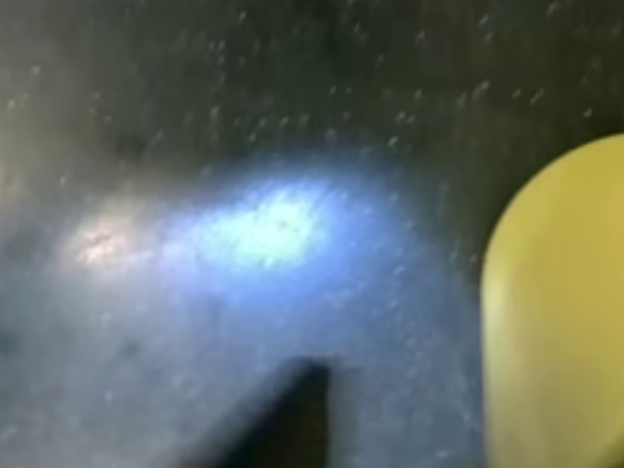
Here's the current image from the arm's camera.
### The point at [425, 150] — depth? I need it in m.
About 0.141 m

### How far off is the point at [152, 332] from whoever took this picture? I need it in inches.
About 5.8 in

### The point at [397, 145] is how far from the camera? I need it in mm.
About 140 mm

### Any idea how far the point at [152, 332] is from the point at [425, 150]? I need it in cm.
About 5.7 cm

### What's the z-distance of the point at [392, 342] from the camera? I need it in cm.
About 15.5 cm

